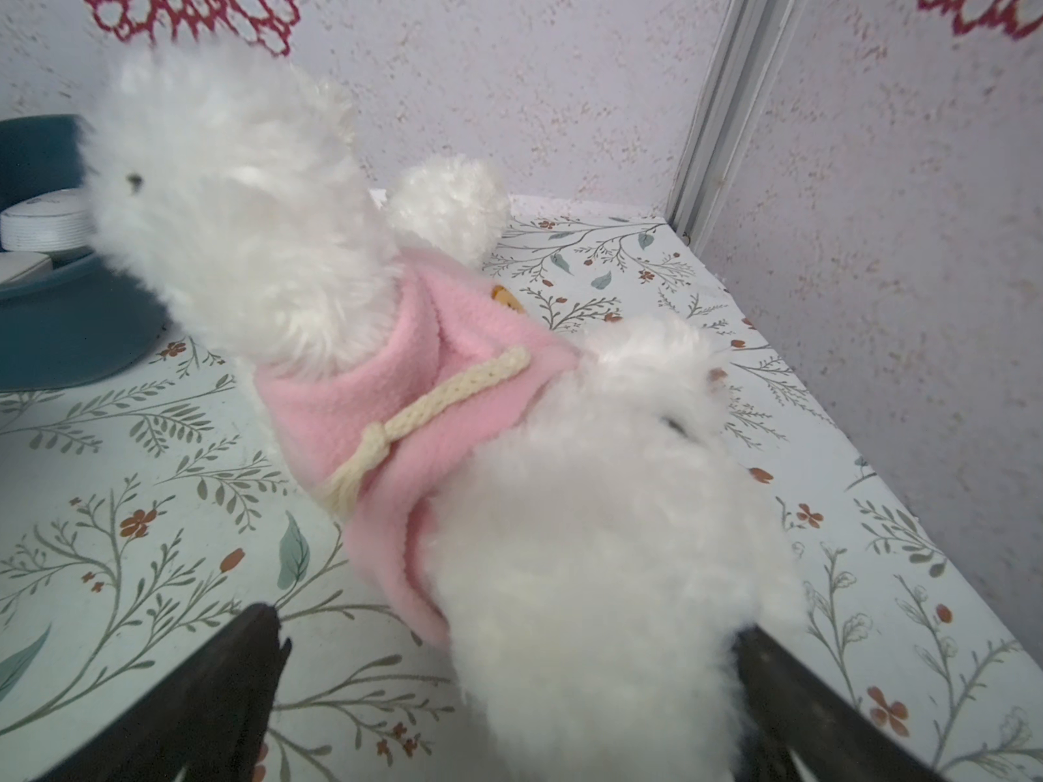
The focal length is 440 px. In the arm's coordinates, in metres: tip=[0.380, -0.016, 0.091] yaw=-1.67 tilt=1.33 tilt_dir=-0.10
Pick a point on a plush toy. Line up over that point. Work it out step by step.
Plush toy: pixel (251, 223)
Spot straight below the gripper: (486, 737)
Error right in the image ≈ -0.051 m
Error up in the image ≈ 0.043 m
Image right, in the arm's axes = (cos(yaw), sin(yaw)) = (cos(-1.67), sin(-1.67)) = (-0.099, -0.995)
Image up, in the arm's axes = (-sin(yaw), cos(yaw)) = (0.995, -0.099)
Move = error right × image right + error up × image up = -0.051 × (-0.099, -0.995) + 0.043 × (0.995, -0.099) = (0.048, 0.046) m
New position = tip + move = (0.380, -0.016) + (0.048, 0.046) = (0.428, 0.030) m
Length of the move = √(0.048² + 0.046²) = 0.066 m
Already lined up (within 0.02 m)? 0.066 ≥ 0.02, so no
